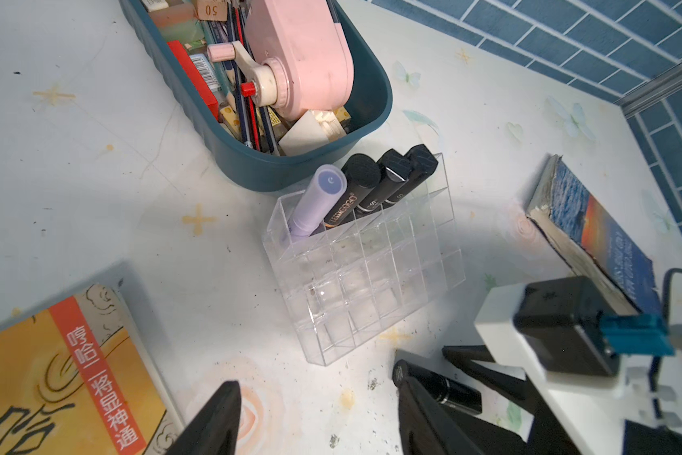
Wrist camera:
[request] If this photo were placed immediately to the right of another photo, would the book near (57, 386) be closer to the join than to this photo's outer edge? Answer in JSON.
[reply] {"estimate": "yes"}
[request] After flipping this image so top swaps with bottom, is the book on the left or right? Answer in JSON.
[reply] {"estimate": "left"}
